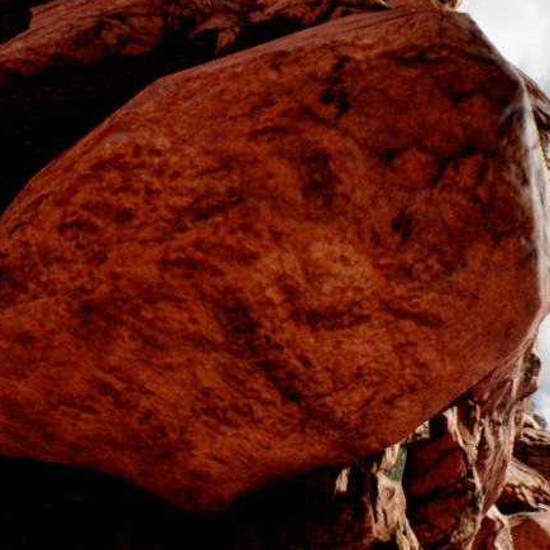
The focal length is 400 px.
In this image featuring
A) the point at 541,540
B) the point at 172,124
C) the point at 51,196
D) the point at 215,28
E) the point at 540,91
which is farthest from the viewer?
the point at 541,540

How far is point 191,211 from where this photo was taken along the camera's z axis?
255 centimetres

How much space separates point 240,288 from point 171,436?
127 centimetres

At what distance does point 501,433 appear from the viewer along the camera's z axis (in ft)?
21.8

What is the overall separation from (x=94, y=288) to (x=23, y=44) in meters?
4.97

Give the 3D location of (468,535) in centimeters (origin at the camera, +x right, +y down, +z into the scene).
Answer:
(273, 368, 506)

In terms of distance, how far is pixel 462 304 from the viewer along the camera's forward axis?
257 centimetres

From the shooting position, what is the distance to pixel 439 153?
2247 mm

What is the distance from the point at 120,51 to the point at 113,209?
4233mm

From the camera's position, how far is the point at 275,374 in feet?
8.88

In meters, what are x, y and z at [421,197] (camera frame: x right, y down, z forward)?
(0.85, -0.44, 2.30)

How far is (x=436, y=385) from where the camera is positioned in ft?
9.16

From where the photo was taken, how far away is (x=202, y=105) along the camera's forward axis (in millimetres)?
2792

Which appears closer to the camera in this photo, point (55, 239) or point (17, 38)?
point (55, 239)

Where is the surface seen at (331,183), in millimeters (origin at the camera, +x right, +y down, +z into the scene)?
(336, -508, 2352)

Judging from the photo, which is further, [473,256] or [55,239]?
[55,239]

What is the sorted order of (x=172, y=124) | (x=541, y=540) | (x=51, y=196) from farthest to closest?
(x=541, y=540) > (x=51, y=196) > (x=172, y=124)

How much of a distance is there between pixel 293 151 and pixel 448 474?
15.5 feet

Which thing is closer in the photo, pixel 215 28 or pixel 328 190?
pixel 328 190

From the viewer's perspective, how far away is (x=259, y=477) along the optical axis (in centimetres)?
307

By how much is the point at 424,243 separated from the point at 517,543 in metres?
30.6

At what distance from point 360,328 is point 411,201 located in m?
0.84

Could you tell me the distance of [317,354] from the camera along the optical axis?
265cm
